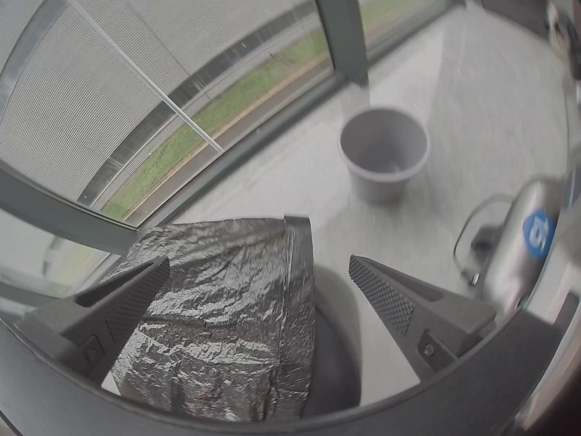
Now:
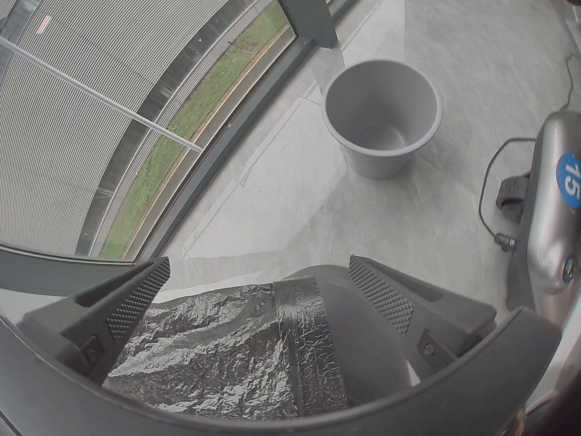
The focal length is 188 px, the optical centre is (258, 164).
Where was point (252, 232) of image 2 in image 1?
hidden
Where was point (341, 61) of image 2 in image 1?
[367, 100]
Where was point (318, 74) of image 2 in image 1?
[345, 107]
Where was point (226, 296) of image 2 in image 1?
[252, 221]
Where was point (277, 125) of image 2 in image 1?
[296, 141]
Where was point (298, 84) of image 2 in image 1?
[322, 111]
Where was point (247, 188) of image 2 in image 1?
[257, 188]
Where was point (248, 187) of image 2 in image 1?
[259, 187]
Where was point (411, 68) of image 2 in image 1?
[412, 119]
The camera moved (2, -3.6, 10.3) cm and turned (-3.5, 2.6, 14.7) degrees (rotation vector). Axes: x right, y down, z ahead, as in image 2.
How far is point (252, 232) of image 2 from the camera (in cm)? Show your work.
Same point in image 1: hidden, so can't triangulate
Depth by eye ≈ 59.6 cm
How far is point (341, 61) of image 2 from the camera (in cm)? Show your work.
Same point in image 1: (367, 100)
Lens distortion: too large to triangulate
Depth by eye ≈ 65.6 cm
